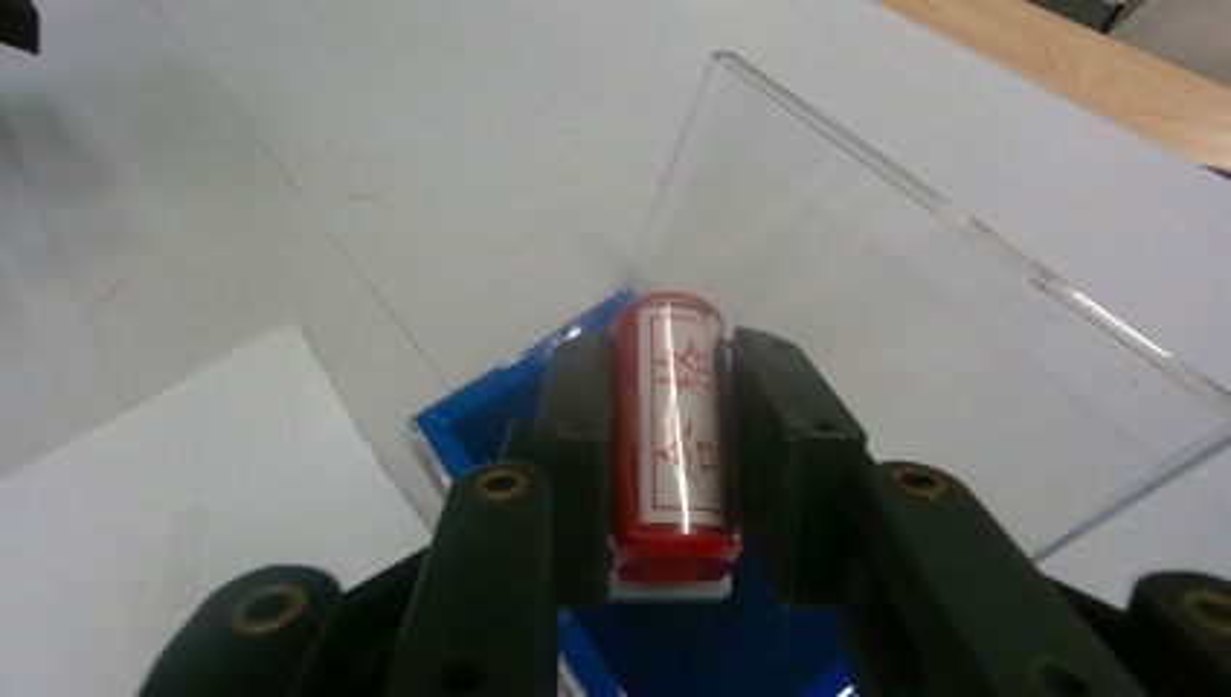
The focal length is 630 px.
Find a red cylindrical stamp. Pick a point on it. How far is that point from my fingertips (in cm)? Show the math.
Where the fingertips would meet: at (663, 396), depth ~ 11.2 cm
Red cylindrical stamp: at (672, 521), depth ~ 8.7 cm
Forward = object depth - fingertip depth = 8.7 - 11.2 = -2.5 cm
Right of the fingertips ~ -0.1 cm
Down from the fingertips ~ 1.5 cm
Total distance = sqrt(forward**2 + right**2 + down**2) = sqrt((-2.5)**2 + (-0.1)**2 + 1.5**2) = 2.9 cm
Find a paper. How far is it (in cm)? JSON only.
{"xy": [227, 483], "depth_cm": 20.0}
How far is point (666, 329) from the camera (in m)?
0.10
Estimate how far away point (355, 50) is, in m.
0.33
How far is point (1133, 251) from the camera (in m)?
0.24
